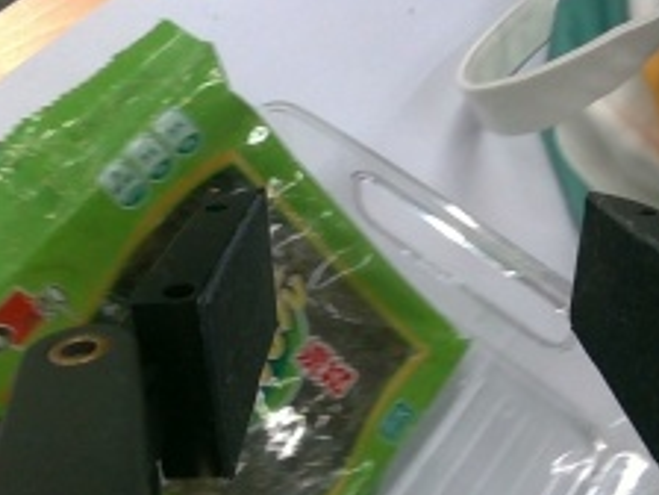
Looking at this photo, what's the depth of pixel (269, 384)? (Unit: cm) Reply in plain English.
Roughly 19.0 centimetres.

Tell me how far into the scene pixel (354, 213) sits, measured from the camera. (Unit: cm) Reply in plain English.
27.5 centimetres or so.

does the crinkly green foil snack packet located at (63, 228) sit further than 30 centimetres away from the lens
No

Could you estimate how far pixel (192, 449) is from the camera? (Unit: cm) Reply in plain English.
About 8.3 centimetres from the camera.

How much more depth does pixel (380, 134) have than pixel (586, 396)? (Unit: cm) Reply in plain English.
By about 6.3 centimetres.

